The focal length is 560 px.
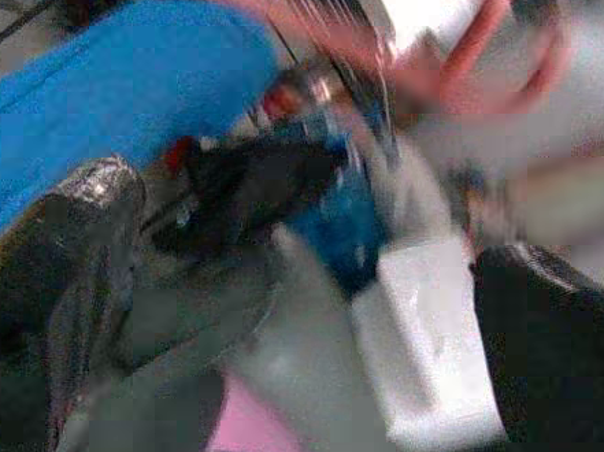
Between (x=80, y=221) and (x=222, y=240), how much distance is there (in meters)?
0.789

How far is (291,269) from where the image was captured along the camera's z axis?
41.31 inches

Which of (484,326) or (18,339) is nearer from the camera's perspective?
(18,339)

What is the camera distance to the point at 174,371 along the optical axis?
95.0cm

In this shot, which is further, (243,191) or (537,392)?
(243,191)

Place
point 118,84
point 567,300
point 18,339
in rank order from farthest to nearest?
point 118,84, point 567,300, point 18,339

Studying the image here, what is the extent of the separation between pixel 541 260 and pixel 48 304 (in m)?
0.075

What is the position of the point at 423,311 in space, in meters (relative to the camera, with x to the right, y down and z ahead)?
(0.230, 0.162, 1.073)

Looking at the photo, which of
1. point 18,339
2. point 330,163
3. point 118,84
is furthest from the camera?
point 330,163

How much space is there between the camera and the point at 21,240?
0.069 meters

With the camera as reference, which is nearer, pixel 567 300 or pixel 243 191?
pixel 567 300

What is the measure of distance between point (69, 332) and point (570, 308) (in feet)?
0.227

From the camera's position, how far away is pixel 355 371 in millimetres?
1013

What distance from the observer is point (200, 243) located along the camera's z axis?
2.838 feet

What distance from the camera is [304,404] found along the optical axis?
920 millimetres

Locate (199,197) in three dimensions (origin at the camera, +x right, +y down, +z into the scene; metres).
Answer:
(-0.162, -0.044, 0.864)

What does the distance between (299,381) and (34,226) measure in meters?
0.870

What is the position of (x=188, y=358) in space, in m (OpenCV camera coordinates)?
(-0.200, 0.232, 0.968)

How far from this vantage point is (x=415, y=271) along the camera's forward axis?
1.118 m

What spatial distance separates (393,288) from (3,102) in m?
0.756

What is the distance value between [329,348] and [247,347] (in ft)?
0.510

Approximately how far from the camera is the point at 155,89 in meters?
0.780

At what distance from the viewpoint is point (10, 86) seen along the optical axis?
654 millimetres
